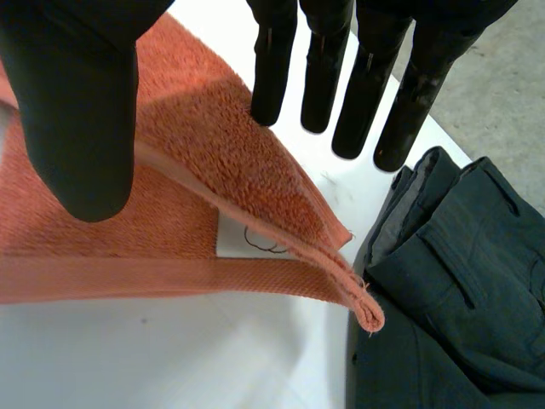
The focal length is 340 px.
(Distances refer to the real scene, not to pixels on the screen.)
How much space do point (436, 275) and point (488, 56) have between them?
1.535 feet

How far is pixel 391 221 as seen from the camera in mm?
269

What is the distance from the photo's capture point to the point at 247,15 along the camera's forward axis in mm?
367

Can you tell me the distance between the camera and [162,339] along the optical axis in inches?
5.82

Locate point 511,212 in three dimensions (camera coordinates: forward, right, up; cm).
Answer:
(28.1, 20.5, -0.9)

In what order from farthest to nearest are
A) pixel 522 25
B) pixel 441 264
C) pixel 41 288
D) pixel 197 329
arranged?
pixel 522 25, pixel 441 264, pixel 197 329, pixel 41 288

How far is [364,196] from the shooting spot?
0.990 feet

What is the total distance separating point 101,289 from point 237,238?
0.072m

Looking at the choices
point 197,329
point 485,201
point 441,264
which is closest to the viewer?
point 197,329

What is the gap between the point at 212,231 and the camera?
0.181 meters

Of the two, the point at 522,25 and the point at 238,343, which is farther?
the point at 522,25

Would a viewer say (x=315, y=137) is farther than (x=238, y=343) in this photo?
Yes

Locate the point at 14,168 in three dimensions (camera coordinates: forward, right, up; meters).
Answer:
(0.146, -0.112, 0.015)

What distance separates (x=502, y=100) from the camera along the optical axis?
515 mm

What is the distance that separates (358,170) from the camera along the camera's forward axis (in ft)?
1.053

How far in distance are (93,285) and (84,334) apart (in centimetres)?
2.0

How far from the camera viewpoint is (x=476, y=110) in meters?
0.539

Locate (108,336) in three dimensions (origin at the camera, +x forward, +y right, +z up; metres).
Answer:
(0.138, -0.066, -0.056)

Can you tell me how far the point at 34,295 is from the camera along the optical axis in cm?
12.9

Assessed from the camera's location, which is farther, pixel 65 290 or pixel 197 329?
pixel 197 329

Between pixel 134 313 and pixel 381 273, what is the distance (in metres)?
0.135

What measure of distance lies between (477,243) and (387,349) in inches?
4.11

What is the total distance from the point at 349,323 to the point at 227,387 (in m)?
0.089
